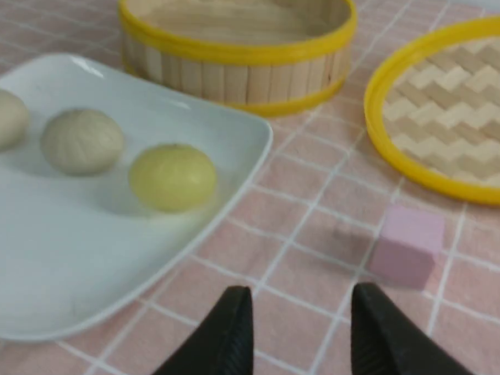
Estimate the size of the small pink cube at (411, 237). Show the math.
Physical span ≈ 4.7 cm
Opposite edges: (396, 284), (420, 210)
Apparent span = √((420 − 396)² + (284 − 210)²) = 78 px
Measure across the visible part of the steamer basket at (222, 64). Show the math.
Physical span ≈ 20.4 cm
Opposite edges: (122, 50), (349, 50)
Apparent span = 349 − 122 = 227 px
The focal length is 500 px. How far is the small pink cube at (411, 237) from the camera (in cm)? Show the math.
Depth = focal length × physical span / apparent span = 500 × 4.7 / 78 = 30.1 cm
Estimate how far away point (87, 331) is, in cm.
26.0
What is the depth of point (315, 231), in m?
0.33
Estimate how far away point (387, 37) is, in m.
0.60
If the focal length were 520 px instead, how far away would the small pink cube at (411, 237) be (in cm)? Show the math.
Depth = focal length × physical span / apparent span = 520 × 4.7 / 78 = 31.3 cm
